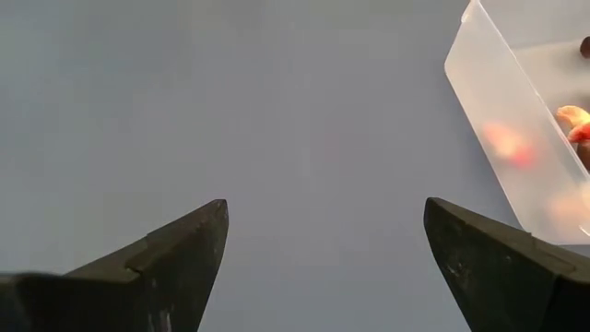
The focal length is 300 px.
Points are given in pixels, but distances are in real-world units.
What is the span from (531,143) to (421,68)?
0.381 ft

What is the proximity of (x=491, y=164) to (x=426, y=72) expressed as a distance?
9.7cm

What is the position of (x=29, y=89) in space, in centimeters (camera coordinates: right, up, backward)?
(-22.8, 6.6, -25.5)

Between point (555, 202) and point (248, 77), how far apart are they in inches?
9.29

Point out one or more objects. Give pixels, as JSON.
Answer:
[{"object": "clear basket", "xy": [516, 138]}]

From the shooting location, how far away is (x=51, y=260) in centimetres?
20.0

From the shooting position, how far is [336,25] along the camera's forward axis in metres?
0.287

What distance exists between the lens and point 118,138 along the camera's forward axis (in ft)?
0.776

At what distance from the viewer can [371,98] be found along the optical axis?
25.4 cm

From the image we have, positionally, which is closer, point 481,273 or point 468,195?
point 481,273

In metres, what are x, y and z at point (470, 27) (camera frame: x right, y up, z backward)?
(0.128, 0.101, -0.216)

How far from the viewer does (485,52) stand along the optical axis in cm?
20.6

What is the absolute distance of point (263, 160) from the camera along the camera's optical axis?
0.230 metres

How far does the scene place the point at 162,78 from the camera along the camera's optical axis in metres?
0.260

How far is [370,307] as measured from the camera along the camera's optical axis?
191 millimetres

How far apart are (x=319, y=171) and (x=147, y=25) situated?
221 mm

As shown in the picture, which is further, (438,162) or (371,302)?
(438,162)
